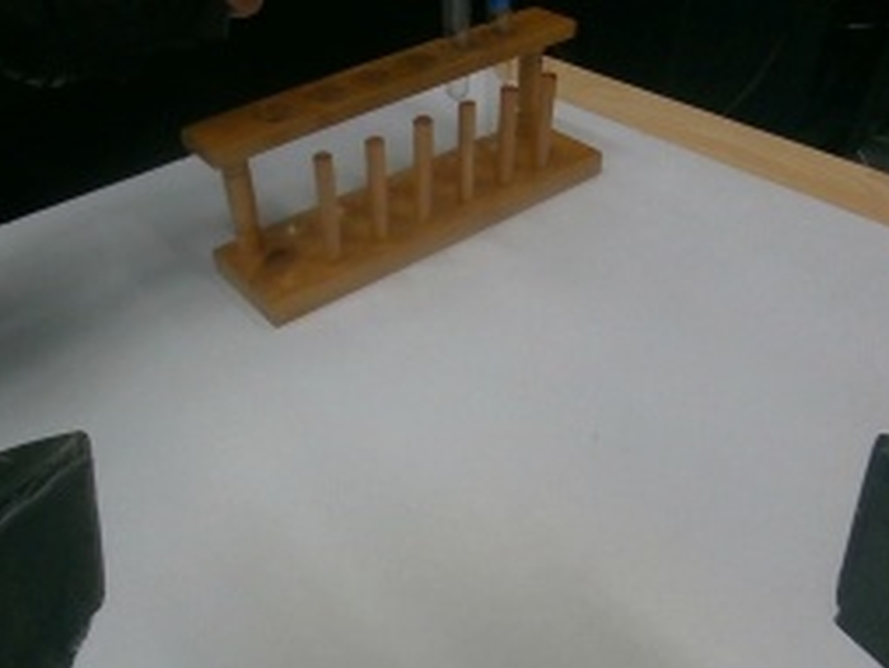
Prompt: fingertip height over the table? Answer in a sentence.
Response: The drop is 0.156 m.

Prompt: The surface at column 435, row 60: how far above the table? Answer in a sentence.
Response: Its height is 0.087 m.

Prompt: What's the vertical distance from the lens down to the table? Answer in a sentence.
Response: It's 0.241 m up.

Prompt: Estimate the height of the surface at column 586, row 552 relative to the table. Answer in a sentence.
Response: Its height is 0.000 m.

